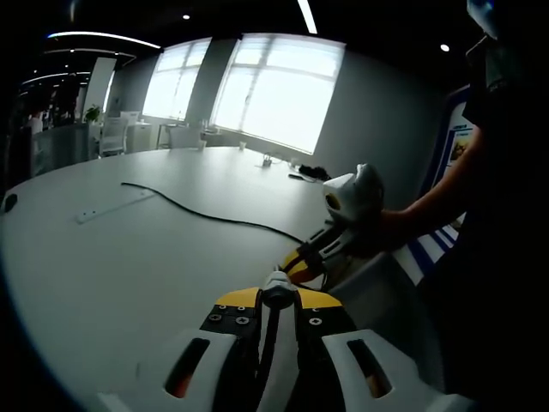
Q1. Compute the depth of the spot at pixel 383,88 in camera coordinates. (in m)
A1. 1.67 m

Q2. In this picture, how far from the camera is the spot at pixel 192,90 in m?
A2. 2.78 m

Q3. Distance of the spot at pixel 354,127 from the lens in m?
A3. 1.98 m

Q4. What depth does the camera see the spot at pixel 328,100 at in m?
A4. 2.08 m

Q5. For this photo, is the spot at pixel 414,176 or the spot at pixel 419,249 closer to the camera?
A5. the spot at pixel 419,249

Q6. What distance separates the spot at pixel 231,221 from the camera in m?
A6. 0.52 m

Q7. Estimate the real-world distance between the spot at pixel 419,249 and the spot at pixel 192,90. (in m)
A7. 4.43 m

